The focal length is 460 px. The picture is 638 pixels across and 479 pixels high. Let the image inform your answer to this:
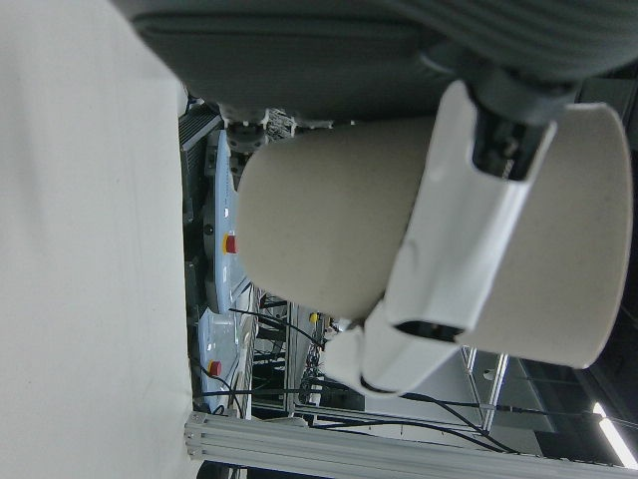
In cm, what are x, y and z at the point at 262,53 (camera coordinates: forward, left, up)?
(8.0, 1.0, 3.2)

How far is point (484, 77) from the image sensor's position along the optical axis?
72 mm

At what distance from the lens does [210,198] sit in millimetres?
698

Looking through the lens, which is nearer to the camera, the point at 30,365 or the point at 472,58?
the point at 472,58

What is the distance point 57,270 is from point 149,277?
6.26 inches

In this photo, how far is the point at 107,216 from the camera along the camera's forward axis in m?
0.421

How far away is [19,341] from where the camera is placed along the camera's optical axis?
326mm

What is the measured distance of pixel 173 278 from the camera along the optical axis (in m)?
0.588

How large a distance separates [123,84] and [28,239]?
17.6cm

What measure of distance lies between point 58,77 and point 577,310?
37.1 centimetres

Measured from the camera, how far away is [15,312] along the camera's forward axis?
1.048ft

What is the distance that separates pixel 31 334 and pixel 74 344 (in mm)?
56

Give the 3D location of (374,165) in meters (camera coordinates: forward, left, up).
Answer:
(0.107, -0.012, 0.017)

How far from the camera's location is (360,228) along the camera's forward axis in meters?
0.106

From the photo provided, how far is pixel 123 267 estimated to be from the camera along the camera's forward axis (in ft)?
1.502

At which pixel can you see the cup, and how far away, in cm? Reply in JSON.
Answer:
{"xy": [329, 221], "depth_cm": 10.8}

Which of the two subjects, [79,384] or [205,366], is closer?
[79,384]

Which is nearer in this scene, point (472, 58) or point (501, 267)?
point (472, 58)
